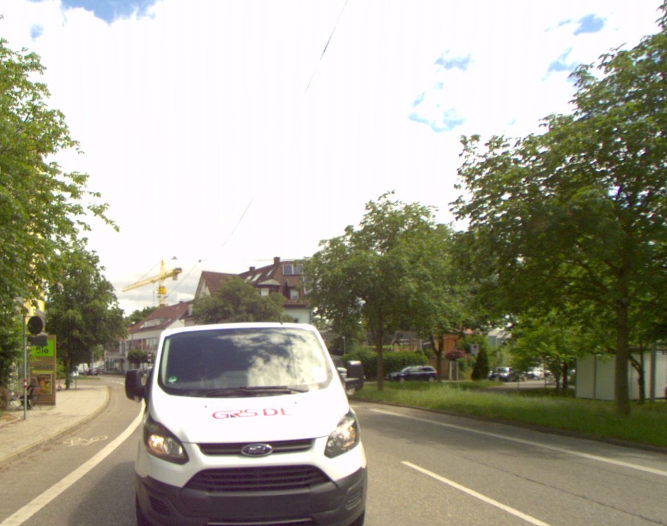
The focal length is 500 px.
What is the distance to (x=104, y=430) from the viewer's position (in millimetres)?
12044

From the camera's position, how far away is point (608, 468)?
872 centimetres

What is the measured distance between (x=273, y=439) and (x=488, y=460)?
21.1 feet

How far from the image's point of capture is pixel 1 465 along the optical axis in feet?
23.7

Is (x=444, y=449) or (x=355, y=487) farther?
(x=444, y=449)

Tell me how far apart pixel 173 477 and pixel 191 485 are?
0.34 metres

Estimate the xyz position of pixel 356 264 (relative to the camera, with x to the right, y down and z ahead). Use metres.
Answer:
(0.67, 0.14, 21.00)

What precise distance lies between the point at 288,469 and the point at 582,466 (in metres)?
7.17

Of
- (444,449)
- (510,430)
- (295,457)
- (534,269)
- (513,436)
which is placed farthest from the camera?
(534,269)

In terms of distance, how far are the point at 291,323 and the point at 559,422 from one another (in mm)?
32972

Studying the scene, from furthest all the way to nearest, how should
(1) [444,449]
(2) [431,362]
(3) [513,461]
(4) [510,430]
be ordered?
1. (2) [431,362]
2. (4) [510,430]
3. (1) [444,449]
4. (3) [513,461]

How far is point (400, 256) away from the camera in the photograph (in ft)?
70.8

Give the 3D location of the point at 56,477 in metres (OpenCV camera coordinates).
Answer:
(-4.29, 3.27, 6.61)

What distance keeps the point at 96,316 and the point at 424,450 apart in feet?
92.7

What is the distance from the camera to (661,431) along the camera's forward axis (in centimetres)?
1136

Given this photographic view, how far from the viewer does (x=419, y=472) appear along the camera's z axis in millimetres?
7479

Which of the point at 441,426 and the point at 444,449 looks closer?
the point at 444,449

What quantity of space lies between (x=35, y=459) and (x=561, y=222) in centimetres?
1110

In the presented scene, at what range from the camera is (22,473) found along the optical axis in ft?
22.8

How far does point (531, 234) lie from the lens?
11.8 meters

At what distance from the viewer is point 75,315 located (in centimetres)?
2932

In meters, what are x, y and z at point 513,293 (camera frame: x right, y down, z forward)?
(4.50, 0.95, 14.84)

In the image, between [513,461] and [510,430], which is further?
[510,430]
